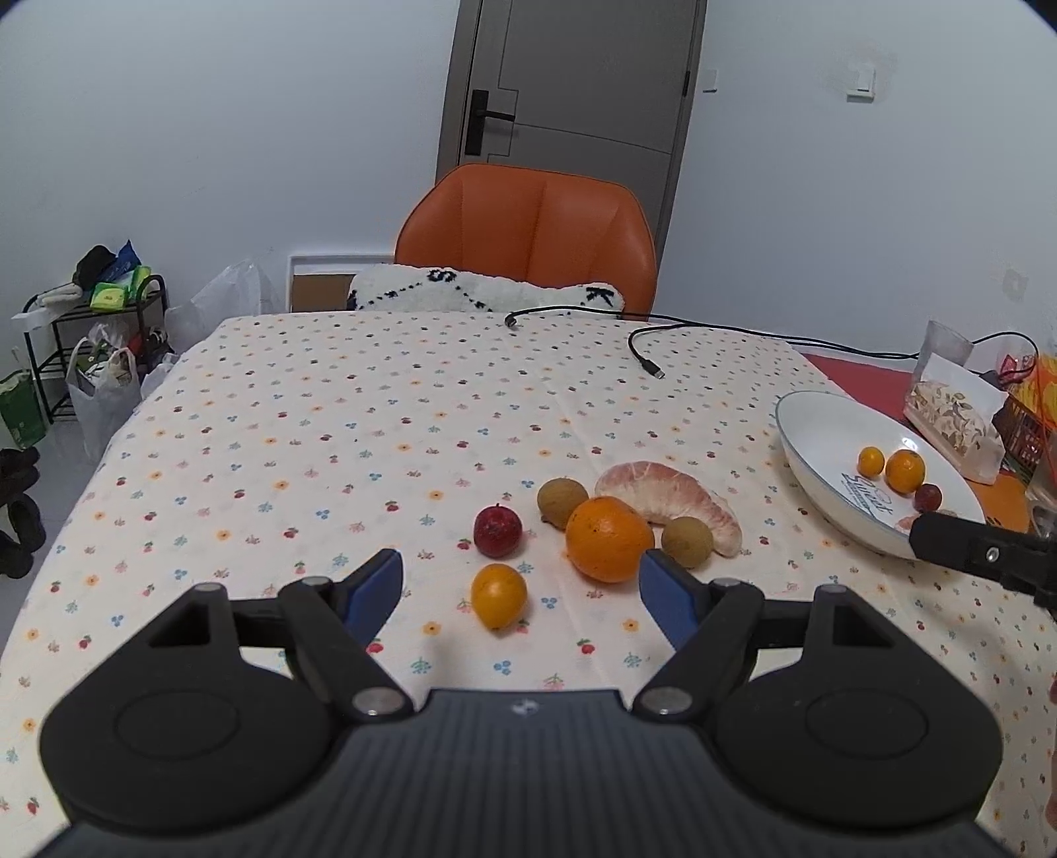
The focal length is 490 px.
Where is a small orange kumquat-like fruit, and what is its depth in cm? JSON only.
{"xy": [499, 596], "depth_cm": 19.5}
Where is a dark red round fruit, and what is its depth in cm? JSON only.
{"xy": [497, 530], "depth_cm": 23.0}
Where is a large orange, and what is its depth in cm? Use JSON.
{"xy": [610, 540], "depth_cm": 21.3}
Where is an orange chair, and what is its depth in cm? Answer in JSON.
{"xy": [529, 245], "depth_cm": 89.2}
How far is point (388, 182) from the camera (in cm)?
144.1
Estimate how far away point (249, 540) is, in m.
0.217
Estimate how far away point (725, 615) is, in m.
0.085
